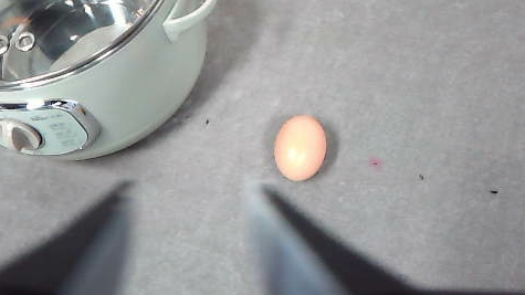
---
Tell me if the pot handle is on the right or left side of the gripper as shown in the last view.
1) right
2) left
2)
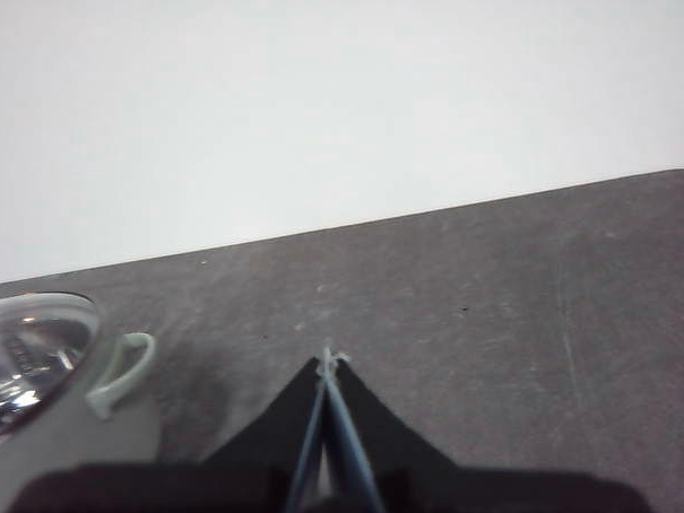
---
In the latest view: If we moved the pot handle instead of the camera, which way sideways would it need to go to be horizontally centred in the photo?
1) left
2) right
2)
